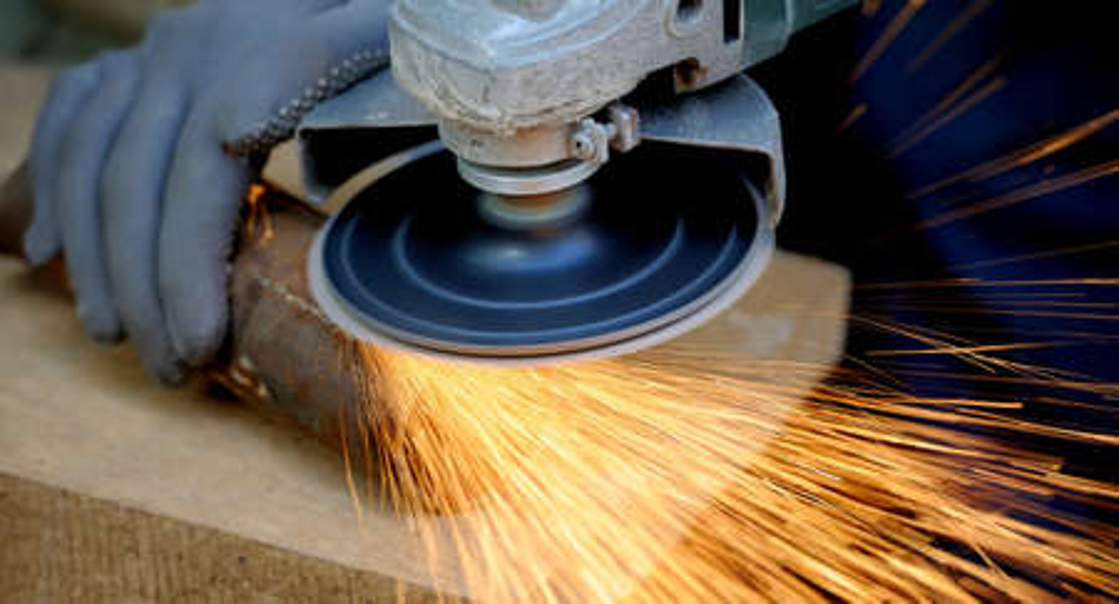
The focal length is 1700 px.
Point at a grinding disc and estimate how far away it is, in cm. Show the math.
Position in the image: (543, 274)
Opposite edges: (309, 274), (772, 239)
Size in pixels = √((772 - 309)² + (274 - 239)²) = 464 px
Real size ≈ 12.3 cm
Depth = focal length · real size / size in pixels = 1700 · 12.3 / 464 = 45.1 cm
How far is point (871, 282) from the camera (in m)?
0.513
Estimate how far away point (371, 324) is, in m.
0.440
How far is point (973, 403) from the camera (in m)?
0.465
